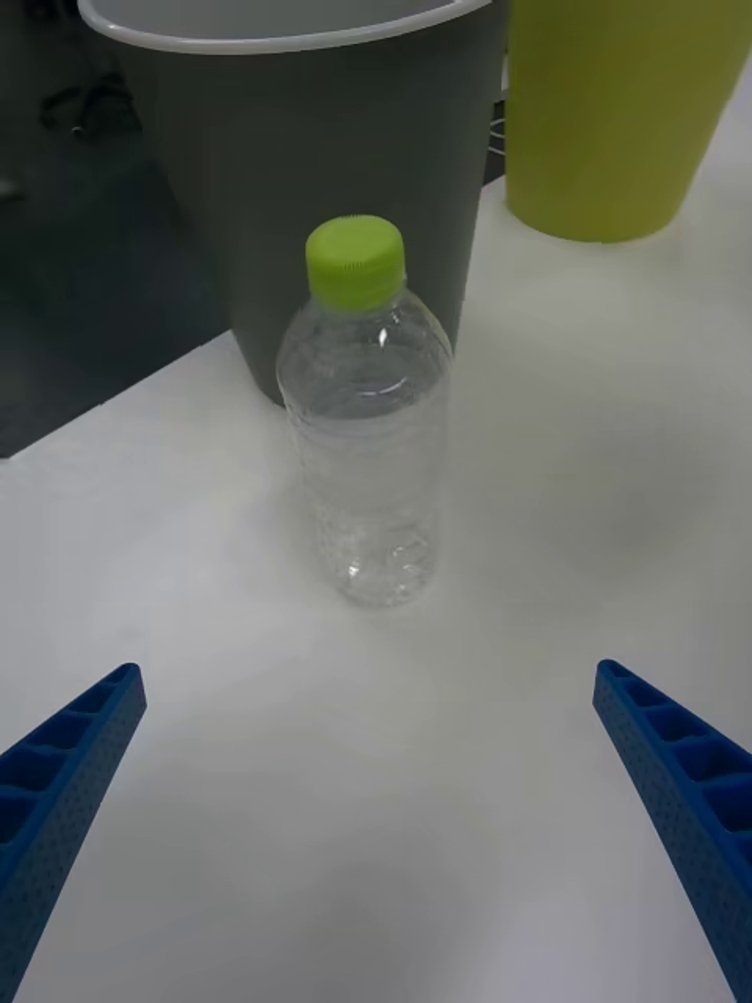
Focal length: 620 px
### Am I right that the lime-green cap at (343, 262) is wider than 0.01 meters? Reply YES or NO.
YES.

